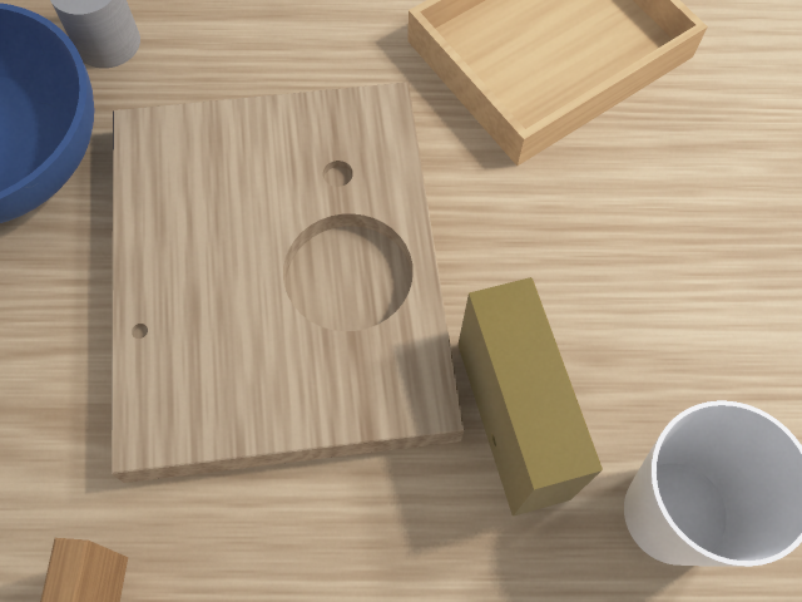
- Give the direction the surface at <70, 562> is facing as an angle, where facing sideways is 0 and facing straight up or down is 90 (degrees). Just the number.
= 90
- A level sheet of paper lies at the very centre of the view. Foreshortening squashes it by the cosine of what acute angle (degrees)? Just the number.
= 23
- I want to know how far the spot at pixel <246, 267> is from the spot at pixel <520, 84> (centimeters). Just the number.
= 15
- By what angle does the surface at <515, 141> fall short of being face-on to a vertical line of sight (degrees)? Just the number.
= 89
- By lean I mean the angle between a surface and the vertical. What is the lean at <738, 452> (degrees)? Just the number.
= 6
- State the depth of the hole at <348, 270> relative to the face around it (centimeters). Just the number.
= 1
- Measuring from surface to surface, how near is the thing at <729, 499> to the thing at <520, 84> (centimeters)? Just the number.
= 14
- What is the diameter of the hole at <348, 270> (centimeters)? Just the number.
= 5
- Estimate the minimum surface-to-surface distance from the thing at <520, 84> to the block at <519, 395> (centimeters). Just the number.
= 8
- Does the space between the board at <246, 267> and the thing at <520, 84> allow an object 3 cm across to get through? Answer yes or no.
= no
